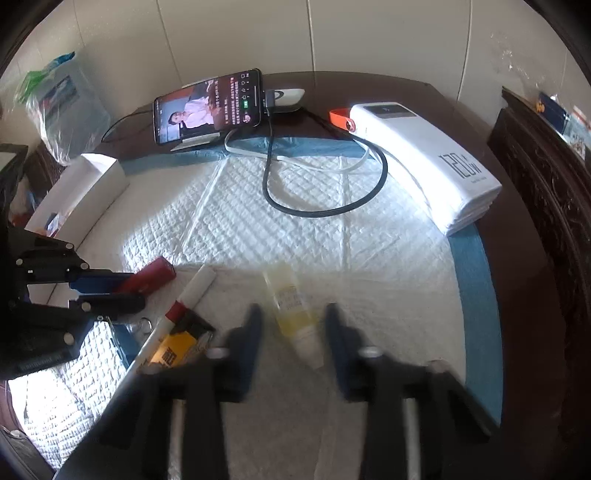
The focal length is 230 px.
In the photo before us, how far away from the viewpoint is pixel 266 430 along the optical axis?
9.1 cm

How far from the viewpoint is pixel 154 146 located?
277 millimetres

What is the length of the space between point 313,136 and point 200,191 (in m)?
0.132

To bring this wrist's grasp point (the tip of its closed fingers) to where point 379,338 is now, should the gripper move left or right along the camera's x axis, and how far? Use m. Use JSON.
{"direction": "right", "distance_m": 0.046}

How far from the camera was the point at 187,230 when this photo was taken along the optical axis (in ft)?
0.564

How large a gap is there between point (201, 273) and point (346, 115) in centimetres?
21.3

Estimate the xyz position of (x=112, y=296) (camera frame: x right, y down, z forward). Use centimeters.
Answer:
(-12.1, 3.2, 11.4)

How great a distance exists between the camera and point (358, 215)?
0.162 meters

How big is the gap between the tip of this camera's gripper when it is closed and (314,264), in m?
0.033

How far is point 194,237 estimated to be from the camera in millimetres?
167

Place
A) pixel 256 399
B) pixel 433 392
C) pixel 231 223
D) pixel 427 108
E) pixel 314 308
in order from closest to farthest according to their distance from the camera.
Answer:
pixel 433 392 → pixel 256 399 → pixel 314 308 → pixel 231 223 → pixel 427 108

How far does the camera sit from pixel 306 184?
185 millimetres

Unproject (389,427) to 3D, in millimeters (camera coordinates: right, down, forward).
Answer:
(25, 47, 42)

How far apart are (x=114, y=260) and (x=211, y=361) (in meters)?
0.172

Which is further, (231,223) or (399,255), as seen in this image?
(231,223)

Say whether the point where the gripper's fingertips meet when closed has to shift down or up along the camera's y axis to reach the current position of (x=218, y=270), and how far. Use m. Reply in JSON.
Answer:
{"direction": "up", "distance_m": 0.022}

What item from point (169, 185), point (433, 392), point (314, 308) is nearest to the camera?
point (433, 392)

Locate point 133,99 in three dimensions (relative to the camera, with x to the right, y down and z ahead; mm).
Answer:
(-554, -513, 506)

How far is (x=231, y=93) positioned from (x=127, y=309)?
0.242 metres

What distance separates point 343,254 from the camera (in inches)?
5.73

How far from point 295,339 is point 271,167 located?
0.156m

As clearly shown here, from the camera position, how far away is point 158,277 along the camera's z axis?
0.460 feet

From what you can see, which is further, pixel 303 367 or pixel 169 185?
pixel 169 185

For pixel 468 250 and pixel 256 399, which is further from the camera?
pixel 468 250

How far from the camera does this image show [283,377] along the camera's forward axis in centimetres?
10.8

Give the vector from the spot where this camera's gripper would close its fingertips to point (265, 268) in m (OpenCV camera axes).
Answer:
(-0.019, -0.024, 0.017)

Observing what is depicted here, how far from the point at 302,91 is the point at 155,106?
210 millimetres
